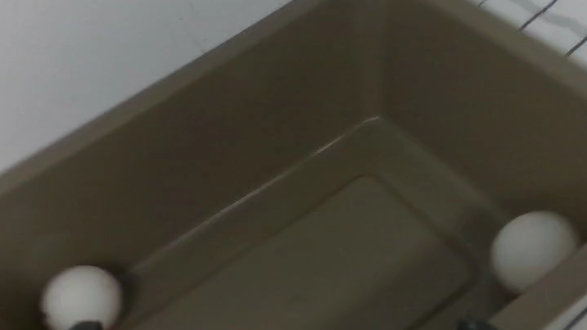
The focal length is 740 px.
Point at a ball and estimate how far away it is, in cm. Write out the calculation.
Pixel: (535, 241)
Edge pixels: (494, 273), (565, 219)
Span in the image = √((565 - 494)² + (273 - 219)²) = 89 px
Real span ≈ 4.3 cm
Depth = focal length · real span / span in the image = 740 · 4.3 / 89 = 35.8 cm
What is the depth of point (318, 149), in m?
0.44
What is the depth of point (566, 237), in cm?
35.9
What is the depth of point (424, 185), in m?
0.43
